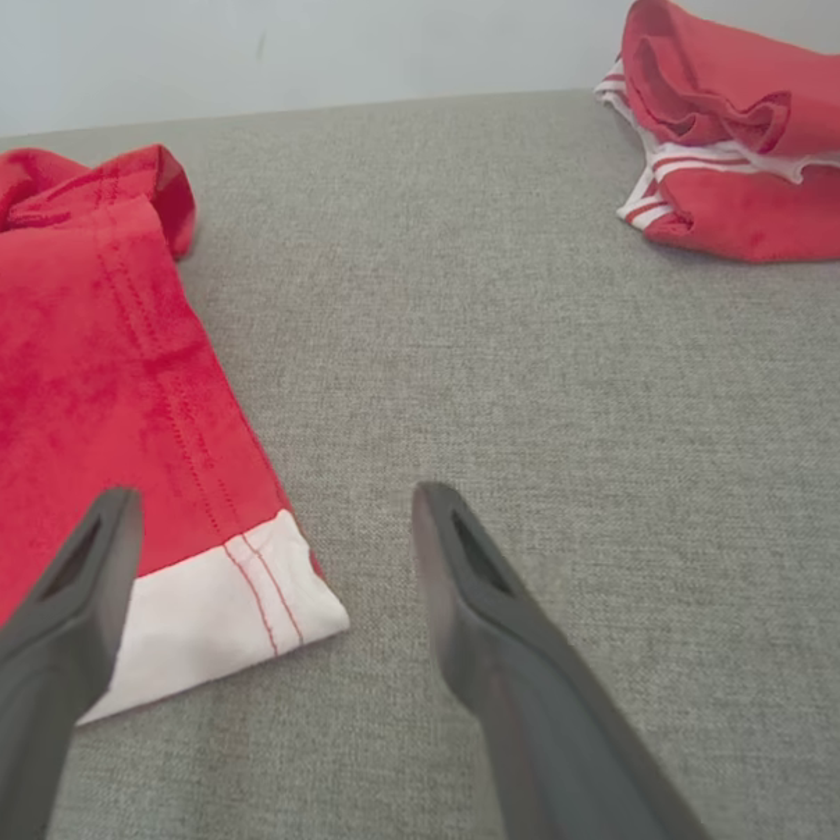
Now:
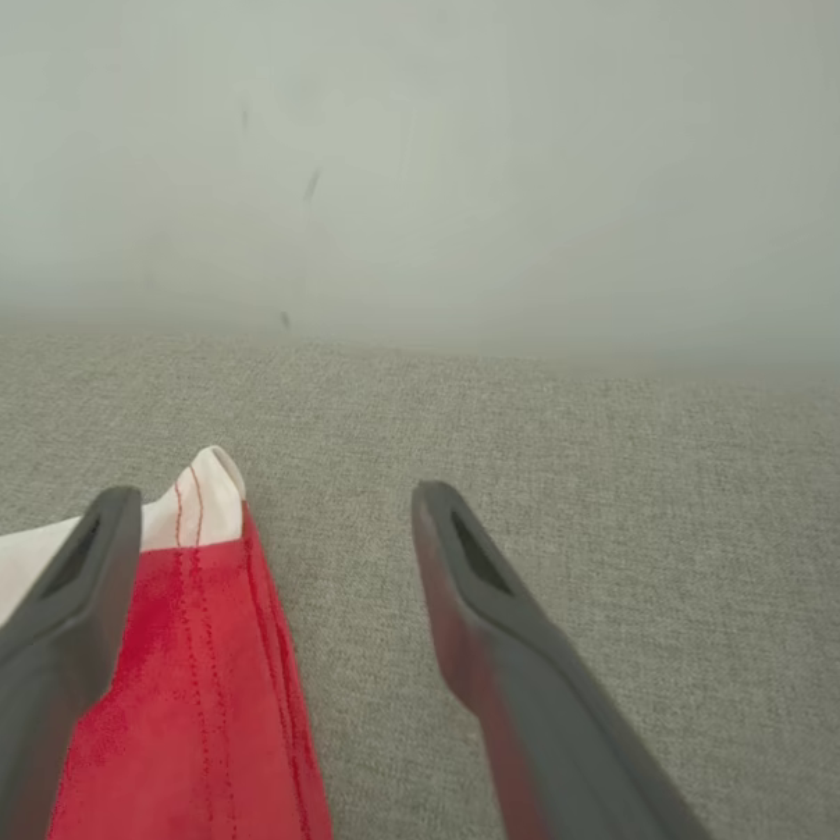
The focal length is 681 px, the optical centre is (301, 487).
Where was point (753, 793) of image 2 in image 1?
[511, 158]
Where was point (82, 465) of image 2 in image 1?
[126, 135]
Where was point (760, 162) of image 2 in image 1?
out of view
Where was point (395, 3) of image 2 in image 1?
out of view
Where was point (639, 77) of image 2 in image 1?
out of view
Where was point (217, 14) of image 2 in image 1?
out of view
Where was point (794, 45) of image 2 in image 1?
out of view
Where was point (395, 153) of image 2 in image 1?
out of view
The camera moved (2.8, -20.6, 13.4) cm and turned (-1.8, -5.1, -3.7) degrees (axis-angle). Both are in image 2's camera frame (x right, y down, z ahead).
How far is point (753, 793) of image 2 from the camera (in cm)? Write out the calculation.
Match in image 1: (511, 158)
Lens distortion: too large to triangulate
Depth by eye: about 14.0 cm
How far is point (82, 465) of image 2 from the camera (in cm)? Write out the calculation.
Match in image 1: (126, 135)
Lens distortion: small
Corrected for the turn = (126, 135) rotated by (1.8, 5.1, 3.7) degrees = (210, 105)
Parallax in y = 105 - 465 = -360 px
Pixels from centre = 105 - 487 = -382 px
Depth = (focal length * move down - pixels from centre * move ahead) / parallax = (681 * (-20.6) - (-382) * 13.4) / (-360) = (-14028.6 - (-5118.8)) / (-360) = -8909.8 / (-360) = 24.7 cm
